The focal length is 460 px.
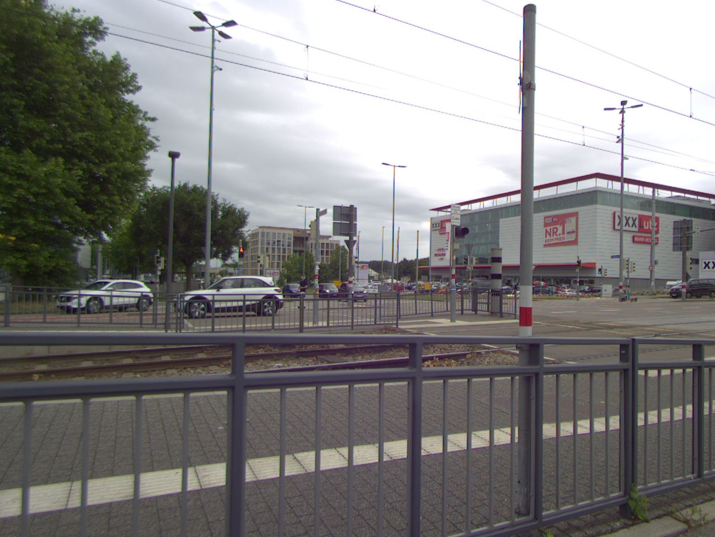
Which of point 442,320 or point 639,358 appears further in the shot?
point 442,320

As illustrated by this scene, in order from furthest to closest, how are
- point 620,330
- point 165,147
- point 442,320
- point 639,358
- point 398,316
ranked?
point 398,316 → point 442,320 → point 165,147 → point 620,330 → point 639,358

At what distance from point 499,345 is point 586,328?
4.40 m

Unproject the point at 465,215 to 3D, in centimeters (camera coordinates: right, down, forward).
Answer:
(355, -166, 1484)

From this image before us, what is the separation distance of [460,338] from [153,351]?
6275 mm

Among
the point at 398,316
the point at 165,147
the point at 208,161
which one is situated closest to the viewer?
the point at 165,147

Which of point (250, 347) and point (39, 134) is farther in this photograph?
point (39, 134)

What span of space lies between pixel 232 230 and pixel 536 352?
42.6 metres

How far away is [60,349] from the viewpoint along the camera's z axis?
9.12m

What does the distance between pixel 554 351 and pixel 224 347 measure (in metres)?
6.66

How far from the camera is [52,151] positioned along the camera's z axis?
2740 centimetres

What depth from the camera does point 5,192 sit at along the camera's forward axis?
2373 cm

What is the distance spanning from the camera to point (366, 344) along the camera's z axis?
9679 millimetres

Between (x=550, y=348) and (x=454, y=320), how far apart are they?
502 cm

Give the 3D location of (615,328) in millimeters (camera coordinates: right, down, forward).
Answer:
(7087, 1571, 12151)

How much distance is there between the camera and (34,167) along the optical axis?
2408 cm

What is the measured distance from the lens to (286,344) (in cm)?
1041

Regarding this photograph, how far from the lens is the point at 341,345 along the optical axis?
9.48 metres

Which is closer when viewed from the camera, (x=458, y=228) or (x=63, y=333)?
(x=63, y=333)

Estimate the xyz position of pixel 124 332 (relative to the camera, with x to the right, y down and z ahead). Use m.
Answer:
(-5.27, 1.40, 10.93)

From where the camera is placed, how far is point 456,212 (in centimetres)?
1479

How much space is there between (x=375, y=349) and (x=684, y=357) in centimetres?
570

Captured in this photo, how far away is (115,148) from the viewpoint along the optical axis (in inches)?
1057
